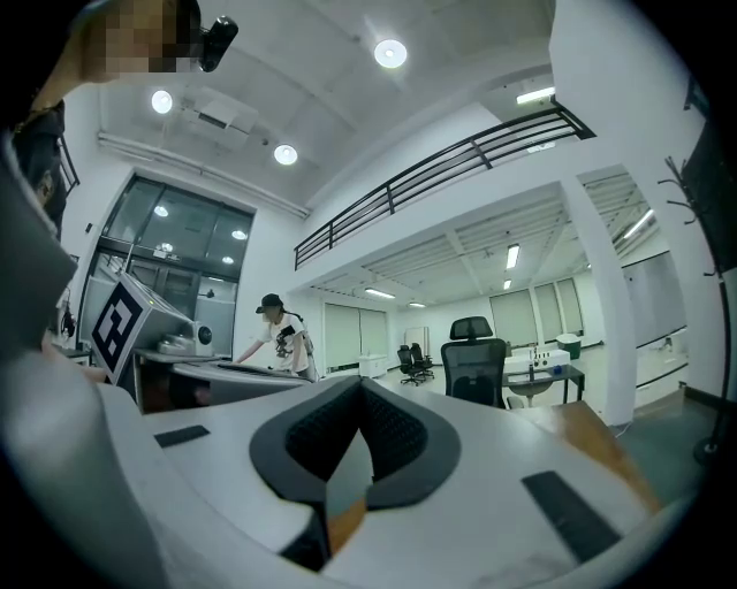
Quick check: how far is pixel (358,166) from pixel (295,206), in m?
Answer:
2.07 m
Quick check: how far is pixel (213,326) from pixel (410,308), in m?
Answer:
6.41 m
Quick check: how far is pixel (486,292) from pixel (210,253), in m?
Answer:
7.97 m
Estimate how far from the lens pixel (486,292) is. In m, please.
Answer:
5.14 m
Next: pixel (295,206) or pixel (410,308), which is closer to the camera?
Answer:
pixel (295,206)
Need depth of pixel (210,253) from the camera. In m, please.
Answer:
3.20 m
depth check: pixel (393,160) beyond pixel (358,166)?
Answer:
no
